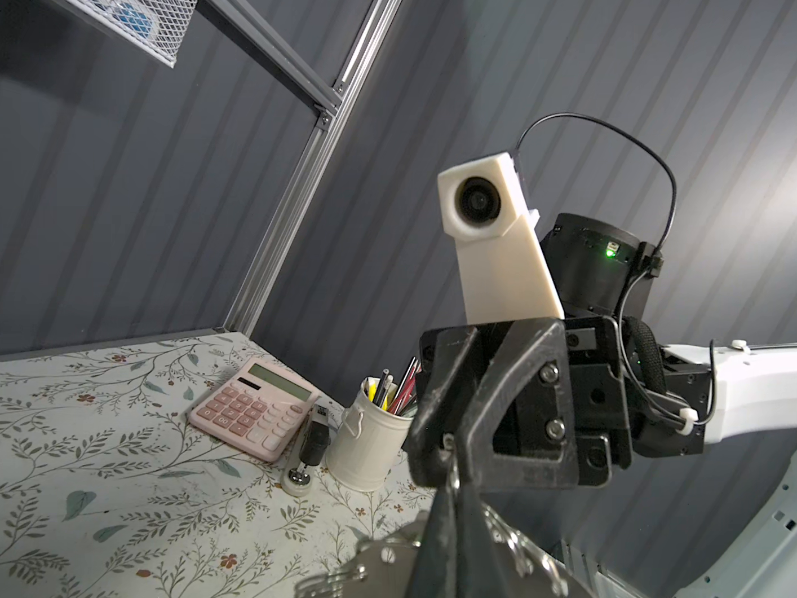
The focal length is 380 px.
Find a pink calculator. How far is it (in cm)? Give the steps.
Location: (256, 410)
Edge pixels: (222, 386), (295, 430)
Size in pixels = √((295 - 222)² + (430 - 386)²) = 85 px
Physical size ≈ 11.8 cm
Distance = focal length × physical size / size in pixels = 380 × 11.8 / 85 = 52.8 cm
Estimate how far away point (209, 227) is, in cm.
61.7
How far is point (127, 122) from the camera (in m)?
0.444
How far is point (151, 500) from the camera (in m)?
0.363
